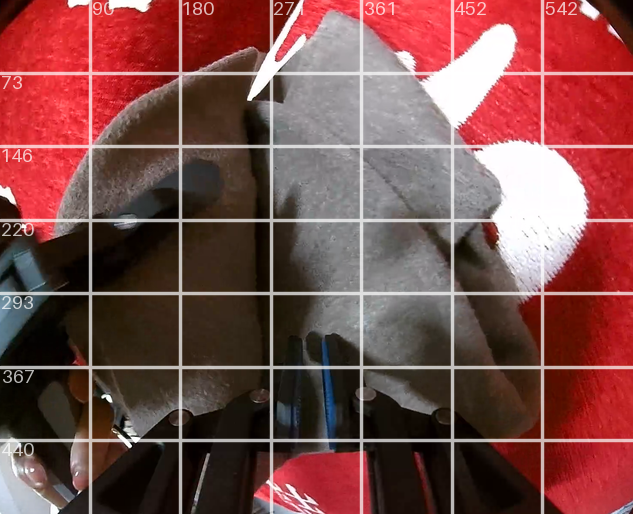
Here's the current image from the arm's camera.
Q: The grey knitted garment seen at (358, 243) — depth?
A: The grey knitted garment seen at (358, 243) sits about 115 millimetres away.
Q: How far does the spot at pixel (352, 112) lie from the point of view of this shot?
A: That's 130 millimetres.
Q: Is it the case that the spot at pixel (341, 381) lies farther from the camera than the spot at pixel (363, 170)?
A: no
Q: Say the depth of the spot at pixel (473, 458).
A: Roughly 48 millimetres from the viewpoint.
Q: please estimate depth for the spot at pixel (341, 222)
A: Looks like 119 millimetres.
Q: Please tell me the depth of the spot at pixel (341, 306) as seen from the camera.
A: About 116 millimetres from the camera.
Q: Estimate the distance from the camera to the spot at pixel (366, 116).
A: It's about 124 millimetres away.
